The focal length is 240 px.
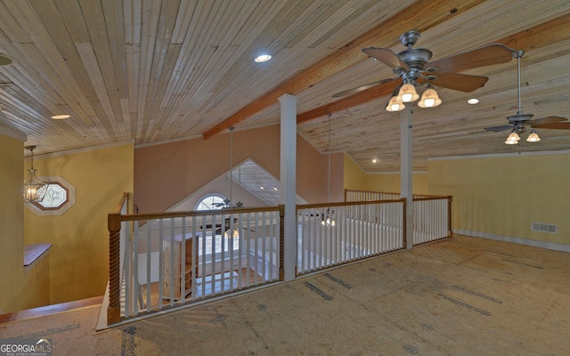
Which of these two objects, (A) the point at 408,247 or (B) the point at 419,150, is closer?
(A) the point at 408,247

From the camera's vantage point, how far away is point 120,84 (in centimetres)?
205

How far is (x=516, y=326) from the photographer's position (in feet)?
7.43

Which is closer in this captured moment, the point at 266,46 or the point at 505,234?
the point at 266,46

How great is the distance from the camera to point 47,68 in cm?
156

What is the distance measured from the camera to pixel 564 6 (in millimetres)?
2006

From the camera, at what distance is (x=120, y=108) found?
2.76 meters

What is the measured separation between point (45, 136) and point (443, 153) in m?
8.13

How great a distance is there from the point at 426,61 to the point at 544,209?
18.0 feet

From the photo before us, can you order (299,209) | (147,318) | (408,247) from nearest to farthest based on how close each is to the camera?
1. (147,318)
2. (299,209)
3. (408,247)

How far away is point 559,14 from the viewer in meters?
2.11

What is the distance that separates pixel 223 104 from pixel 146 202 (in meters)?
3.65

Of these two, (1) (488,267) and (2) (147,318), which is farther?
(1) (488,267)

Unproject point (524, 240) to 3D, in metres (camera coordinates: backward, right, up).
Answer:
(-5.15, 5.10, -1.34)

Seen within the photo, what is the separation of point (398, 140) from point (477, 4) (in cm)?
454

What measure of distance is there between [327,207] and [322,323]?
1.79 meters

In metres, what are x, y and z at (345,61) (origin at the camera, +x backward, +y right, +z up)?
(-2.39, 0.59, 1.15)

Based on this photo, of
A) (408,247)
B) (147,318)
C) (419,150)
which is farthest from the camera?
(419,150)

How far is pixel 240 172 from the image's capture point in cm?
814

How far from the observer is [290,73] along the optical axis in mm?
2842

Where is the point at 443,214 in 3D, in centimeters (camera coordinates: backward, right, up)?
(-542, 355, -81)

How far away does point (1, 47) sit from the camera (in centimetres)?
126

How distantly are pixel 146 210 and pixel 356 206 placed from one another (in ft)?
15.8
